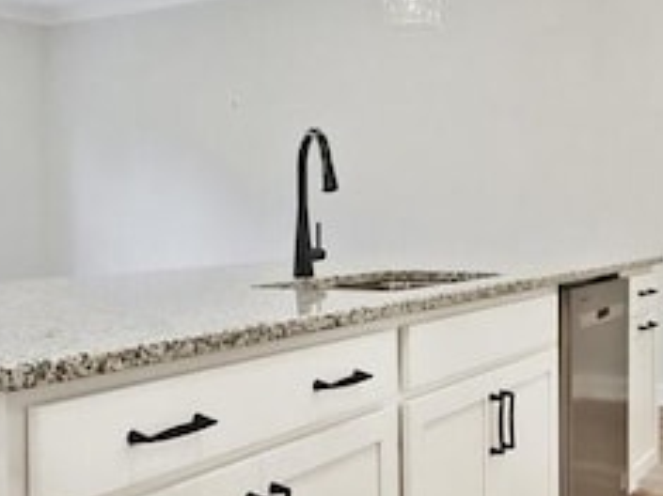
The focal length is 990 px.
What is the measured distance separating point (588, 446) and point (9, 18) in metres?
6.13

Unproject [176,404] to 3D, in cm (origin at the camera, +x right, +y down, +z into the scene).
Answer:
(-22, 22, 139)

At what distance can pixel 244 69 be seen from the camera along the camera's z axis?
6748 mm

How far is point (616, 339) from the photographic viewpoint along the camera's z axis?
3.15 metres

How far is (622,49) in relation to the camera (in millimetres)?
5324

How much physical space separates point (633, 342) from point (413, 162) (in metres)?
2.87

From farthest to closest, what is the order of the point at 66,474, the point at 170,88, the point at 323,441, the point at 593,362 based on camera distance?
1. the point at 170,88
2. the point at 593,362
3. the point at 323,441
4. the point at 66,474

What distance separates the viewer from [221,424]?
4.84 feet

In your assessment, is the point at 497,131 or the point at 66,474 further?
the point at 497,131

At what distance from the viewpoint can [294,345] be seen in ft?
5.41

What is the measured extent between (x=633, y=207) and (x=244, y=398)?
4.22 metres

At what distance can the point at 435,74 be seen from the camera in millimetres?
5947

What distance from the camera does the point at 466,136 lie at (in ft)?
19.2

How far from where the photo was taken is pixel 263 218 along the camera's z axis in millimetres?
6725

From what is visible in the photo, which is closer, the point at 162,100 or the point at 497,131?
the point at 497,131

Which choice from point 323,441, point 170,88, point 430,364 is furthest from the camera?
point 170,88

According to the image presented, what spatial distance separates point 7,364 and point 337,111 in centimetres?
531

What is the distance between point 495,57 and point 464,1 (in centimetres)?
39

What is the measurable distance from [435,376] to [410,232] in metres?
4.03

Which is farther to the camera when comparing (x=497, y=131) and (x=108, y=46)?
(x=108, y=46)

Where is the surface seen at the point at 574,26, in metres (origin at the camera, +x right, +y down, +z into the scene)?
(1.34, -1.22, 5.46)

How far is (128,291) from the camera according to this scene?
2.16 meters

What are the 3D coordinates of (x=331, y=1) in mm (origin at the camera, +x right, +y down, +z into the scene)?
(-2, -1583, 6314)
